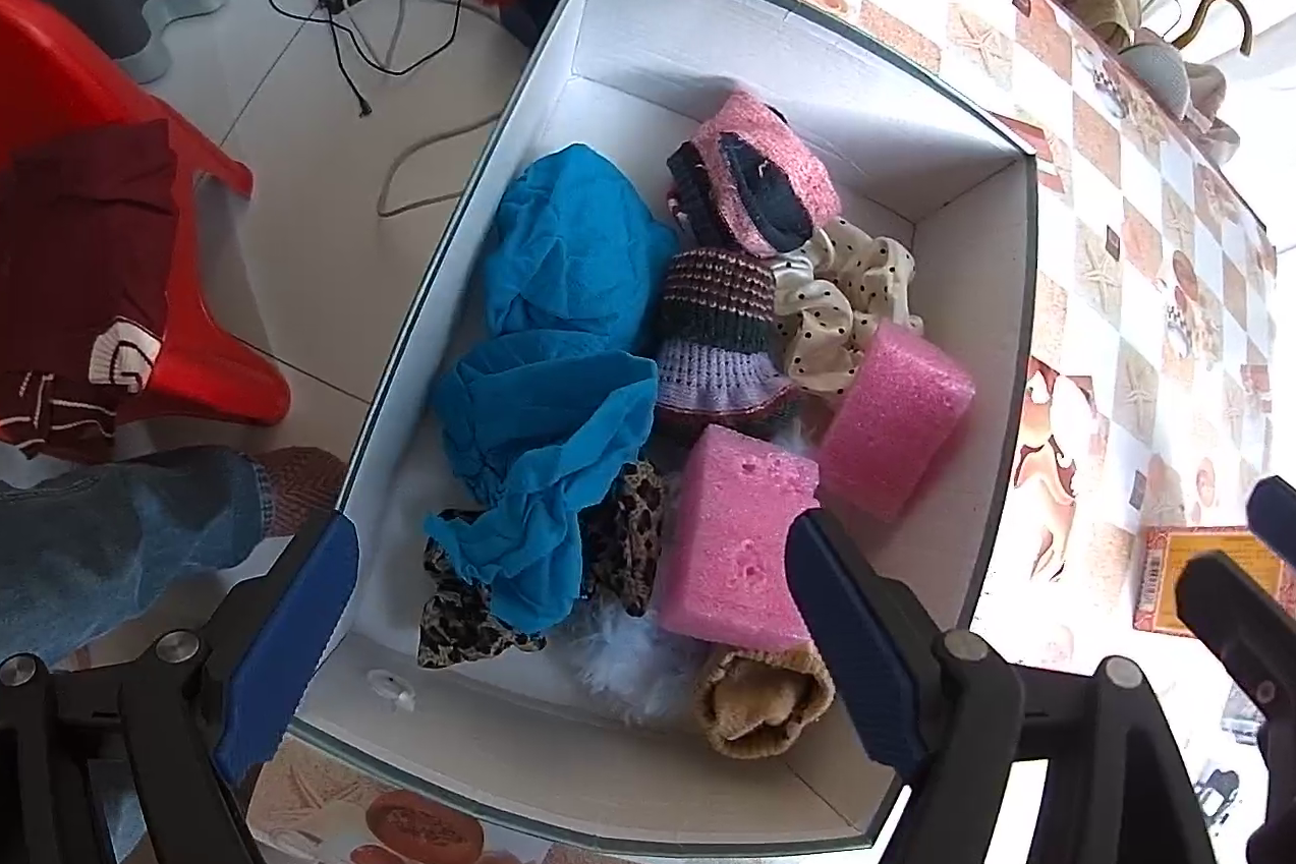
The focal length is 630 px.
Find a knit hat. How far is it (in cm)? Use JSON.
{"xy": [718, 296], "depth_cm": 21.9}
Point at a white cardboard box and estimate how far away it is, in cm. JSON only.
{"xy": [650, 35], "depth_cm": 24.4}
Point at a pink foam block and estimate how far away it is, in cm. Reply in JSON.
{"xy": [904, 402], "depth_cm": 20.8}
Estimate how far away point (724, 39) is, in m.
0.23
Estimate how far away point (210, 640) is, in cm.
7.1
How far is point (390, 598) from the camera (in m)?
0.24
